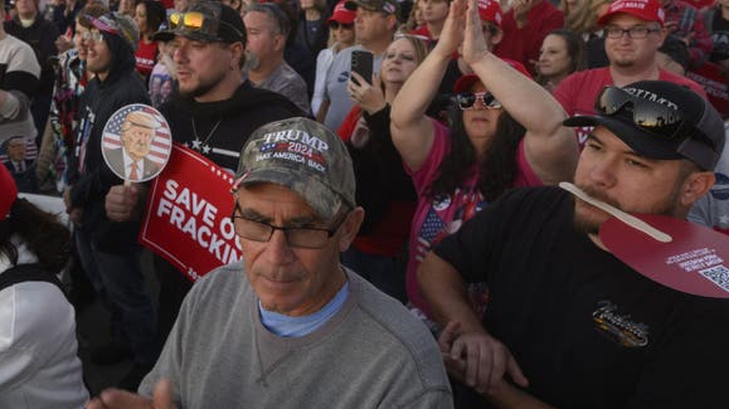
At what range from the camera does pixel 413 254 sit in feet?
11.5

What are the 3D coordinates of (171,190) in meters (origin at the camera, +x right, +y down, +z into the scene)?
(-1.03, -0.07, 3.77)

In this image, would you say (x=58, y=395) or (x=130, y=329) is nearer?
(x=58, y=395)

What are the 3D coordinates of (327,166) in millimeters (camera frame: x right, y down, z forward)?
(-90, -85, 1688)

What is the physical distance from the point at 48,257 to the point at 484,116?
200 centimetres

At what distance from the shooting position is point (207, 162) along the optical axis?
3.65 metres

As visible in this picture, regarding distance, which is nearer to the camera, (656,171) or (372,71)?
(656,171)

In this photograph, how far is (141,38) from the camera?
24.3 ft

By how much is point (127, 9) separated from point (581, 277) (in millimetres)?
9069

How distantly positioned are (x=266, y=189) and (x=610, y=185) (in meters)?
1.07

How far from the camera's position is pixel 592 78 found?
13.4 ft

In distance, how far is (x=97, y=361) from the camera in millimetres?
5271

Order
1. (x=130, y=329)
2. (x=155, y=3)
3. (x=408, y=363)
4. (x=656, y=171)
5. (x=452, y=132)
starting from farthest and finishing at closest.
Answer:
(x=155, y=3) > (x=130, y=329) > (x=452, y=132) > (x=656, y=171) > (x=408, y=363)

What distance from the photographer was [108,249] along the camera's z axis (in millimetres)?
4835

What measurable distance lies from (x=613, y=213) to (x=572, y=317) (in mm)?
326

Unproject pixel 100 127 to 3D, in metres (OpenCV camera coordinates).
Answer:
(-1.82, -0.52, 4.85)

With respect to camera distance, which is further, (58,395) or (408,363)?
(58,395)

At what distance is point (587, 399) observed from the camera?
213cm

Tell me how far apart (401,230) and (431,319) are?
56.0 inches

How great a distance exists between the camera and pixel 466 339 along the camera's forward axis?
2220 millimetres

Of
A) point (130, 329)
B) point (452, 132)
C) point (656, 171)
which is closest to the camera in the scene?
point (656, 171)

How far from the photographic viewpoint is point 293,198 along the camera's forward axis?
5.45 ft

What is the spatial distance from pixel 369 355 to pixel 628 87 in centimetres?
120
